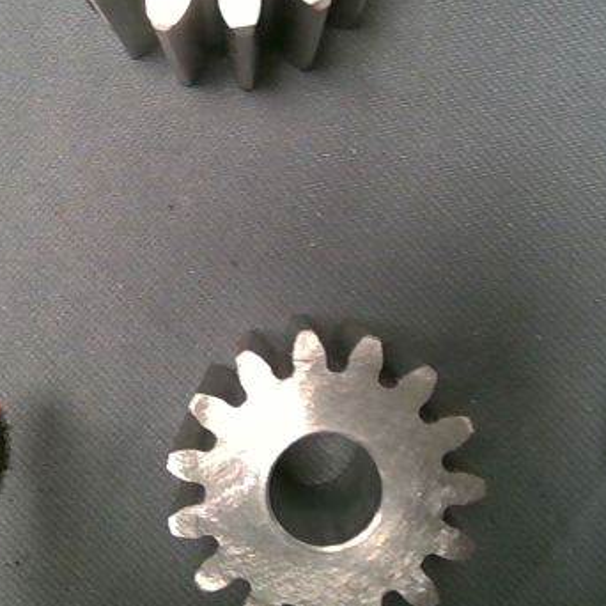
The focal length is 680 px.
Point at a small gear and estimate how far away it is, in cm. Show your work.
Location: (328, 578)
Edges: (289, 605), (370, 337)
Span in the image = sqrt((370 - 289)^2 + (605 - 337)^2) = 280 px
Real span: about 3.5 cm
Depth = focal length * real span / span in the image = 680 * 3.5 / 280 = 8.5 cm
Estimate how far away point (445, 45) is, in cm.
10.6
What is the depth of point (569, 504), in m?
0.105
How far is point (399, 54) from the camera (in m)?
0.106
